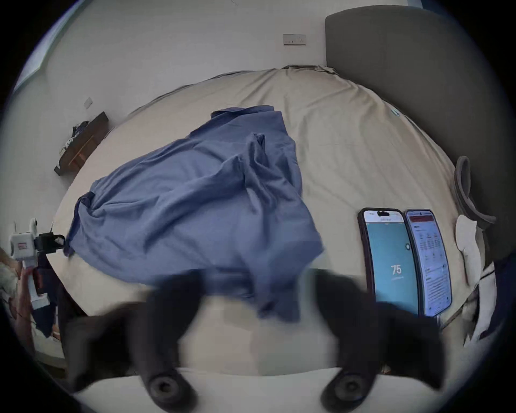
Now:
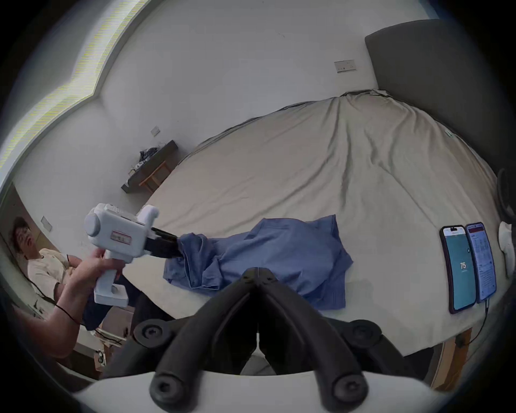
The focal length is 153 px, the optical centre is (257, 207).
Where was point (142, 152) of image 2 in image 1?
[74, 128]
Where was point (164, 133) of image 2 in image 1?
[97, 104]
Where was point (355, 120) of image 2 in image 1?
[281, 86]
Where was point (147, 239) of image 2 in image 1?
moved
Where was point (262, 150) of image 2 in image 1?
[171, 117]
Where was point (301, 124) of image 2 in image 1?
[222, 90]
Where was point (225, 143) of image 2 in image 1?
[147, 111]
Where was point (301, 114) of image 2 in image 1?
[229, 81]
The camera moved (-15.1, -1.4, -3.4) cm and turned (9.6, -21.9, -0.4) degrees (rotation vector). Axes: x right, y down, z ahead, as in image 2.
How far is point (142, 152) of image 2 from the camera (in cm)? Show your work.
Match in image 1: (74, 128)
Lens distortion: too large to triangulate
Depth by eye: about 179.0 cm
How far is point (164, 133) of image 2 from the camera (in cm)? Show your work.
Match in image 1: (97, 104)
Lens distortion: too large to triangulate
Depth by eye: about 158.5 cm
